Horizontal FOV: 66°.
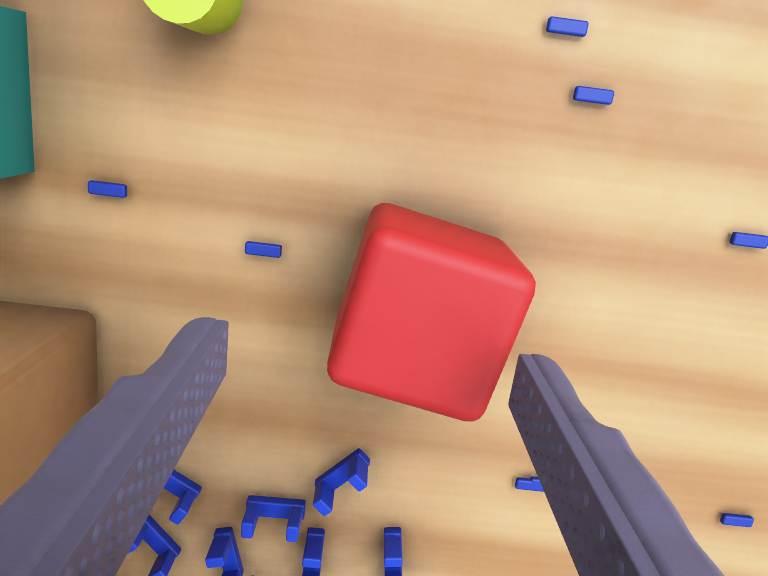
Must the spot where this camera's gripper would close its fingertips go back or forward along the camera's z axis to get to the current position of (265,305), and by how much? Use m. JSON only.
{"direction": "forward", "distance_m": 0.070}

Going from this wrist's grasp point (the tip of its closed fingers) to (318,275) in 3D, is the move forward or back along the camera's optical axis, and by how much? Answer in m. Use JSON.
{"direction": "forward", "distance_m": 0.066}

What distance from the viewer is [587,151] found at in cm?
21.9

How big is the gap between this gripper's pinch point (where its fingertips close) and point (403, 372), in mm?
22

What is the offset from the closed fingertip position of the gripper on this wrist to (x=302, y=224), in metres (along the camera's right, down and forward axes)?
(-0.028, -0.046, 0.060)

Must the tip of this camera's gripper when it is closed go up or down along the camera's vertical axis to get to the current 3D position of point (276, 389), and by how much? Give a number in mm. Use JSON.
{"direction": "down", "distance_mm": 21}

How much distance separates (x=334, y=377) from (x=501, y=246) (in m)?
0.074

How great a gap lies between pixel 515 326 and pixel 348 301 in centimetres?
5.2

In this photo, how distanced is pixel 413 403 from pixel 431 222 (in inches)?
2.49

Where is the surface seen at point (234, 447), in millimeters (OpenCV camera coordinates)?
(-65, 70, 257)

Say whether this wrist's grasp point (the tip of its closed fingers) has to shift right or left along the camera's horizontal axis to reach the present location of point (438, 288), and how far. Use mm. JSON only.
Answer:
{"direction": "right", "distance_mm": 20}

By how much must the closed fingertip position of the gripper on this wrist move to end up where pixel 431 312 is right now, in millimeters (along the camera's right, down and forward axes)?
(18, -14, 13)

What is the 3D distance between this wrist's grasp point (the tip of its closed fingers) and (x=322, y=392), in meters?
0.088

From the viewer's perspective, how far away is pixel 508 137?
0.713 feet

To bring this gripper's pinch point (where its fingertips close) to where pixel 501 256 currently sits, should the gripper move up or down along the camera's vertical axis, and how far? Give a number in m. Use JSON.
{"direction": "up", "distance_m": 0.032}

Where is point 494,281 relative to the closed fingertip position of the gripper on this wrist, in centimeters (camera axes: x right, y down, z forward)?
(3.7, -2.3, 1.0)

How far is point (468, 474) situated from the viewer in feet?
0.857

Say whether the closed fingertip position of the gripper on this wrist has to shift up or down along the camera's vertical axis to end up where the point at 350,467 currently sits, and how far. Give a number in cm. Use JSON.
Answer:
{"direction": "down", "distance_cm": 5.4}

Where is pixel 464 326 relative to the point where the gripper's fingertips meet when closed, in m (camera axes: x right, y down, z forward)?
(0.028, -0.010, 0.014)

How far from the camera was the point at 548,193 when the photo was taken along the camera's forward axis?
224 mm
